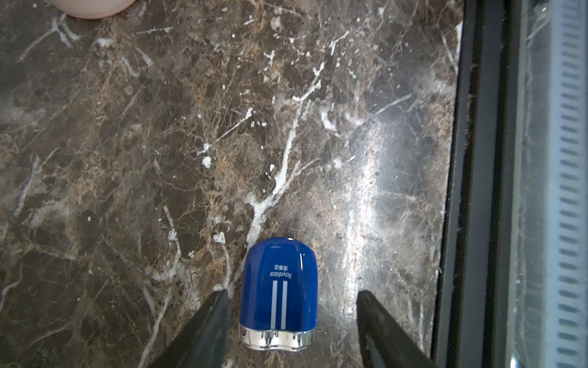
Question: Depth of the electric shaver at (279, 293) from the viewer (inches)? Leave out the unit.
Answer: 5.5

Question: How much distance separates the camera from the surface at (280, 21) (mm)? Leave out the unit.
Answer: 206

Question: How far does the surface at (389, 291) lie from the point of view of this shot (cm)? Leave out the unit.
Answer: 17.5

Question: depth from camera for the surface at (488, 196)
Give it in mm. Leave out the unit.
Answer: 190

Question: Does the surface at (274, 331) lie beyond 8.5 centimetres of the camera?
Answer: Yep

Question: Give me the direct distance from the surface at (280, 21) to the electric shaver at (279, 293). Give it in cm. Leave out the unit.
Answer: 23.2

